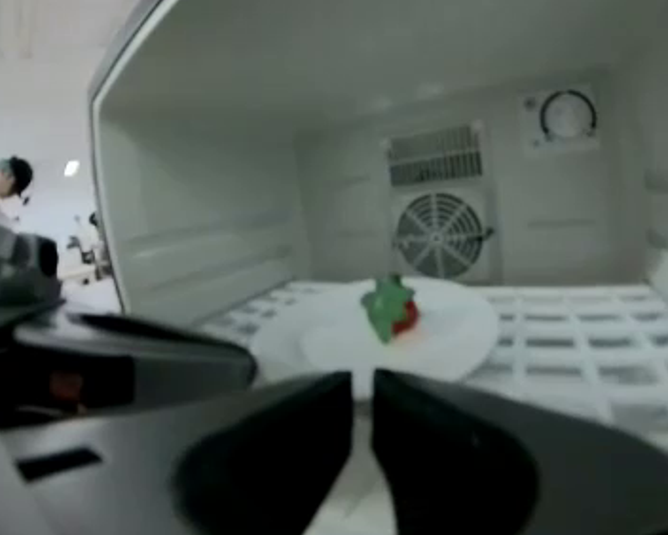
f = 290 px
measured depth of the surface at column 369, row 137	26.6 centimetres
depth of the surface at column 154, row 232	21.2 centimetres
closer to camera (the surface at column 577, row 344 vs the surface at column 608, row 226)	The surface at column 577, row 344
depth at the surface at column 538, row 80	16.7 centimetres
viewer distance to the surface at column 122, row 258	19.4 centimetres
